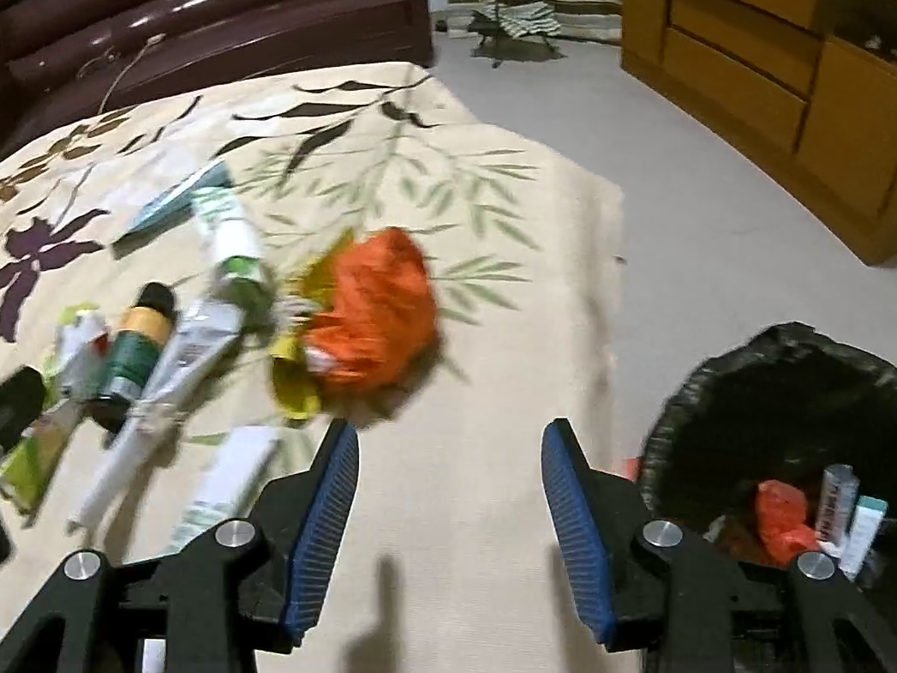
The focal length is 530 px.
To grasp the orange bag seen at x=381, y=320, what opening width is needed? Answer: 4.4 cm.
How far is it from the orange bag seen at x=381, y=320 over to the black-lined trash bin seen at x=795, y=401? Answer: 30.9 cm.
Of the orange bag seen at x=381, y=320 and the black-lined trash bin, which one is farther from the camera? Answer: The black-lined trash bin.
